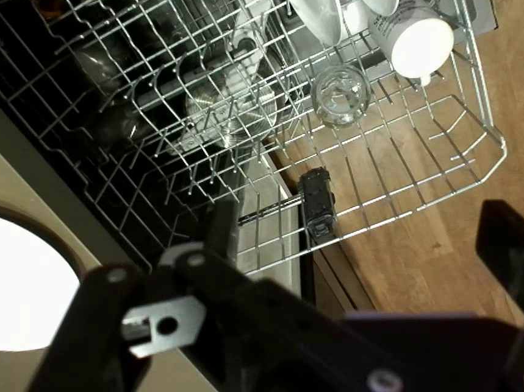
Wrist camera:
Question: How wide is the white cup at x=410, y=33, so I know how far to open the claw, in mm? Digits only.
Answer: 91

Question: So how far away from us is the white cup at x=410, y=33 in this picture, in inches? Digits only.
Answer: 21.5

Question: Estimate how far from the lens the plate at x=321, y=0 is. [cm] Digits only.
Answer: 52.5

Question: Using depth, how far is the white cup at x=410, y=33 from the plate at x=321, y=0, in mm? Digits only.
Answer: 118

